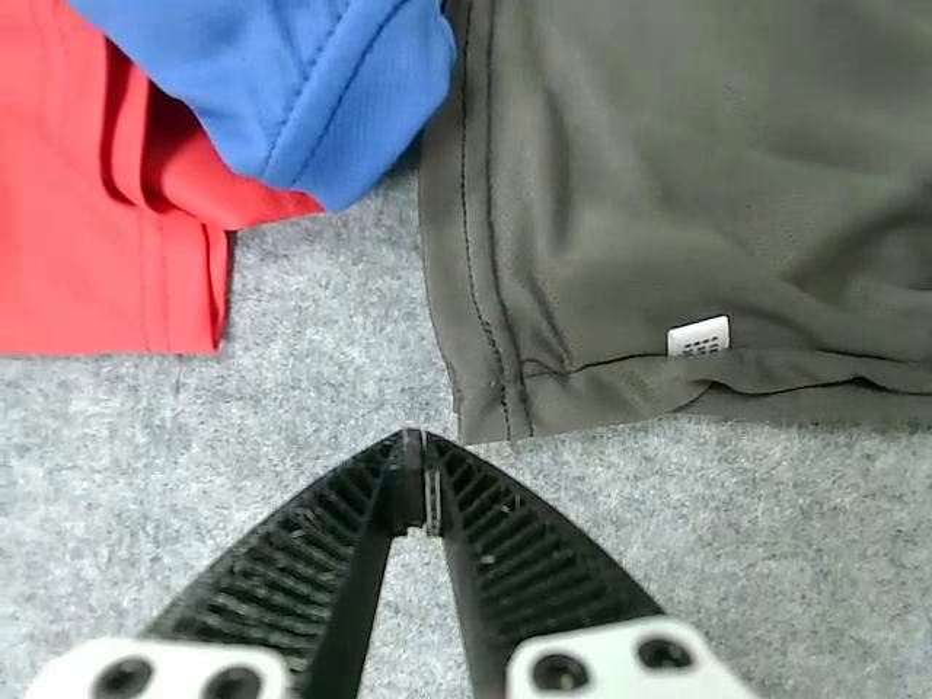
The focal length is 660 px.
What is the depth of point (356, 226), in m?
0.190
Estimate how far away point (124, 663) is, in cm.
7.3
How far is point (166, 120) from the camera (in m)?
0.171
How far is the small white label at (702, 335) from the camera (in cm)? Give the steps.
Physical size ≈ 1.8 cm
Endpoints: (665, 342), (730, 331)
Size in pixels = sqrt((730 - 665)^2 + (342 - 331)^2) = 66 px
Distance = focal length * physical size / size in pixels = 660 * 1.8 / 66 = 18.0 cm
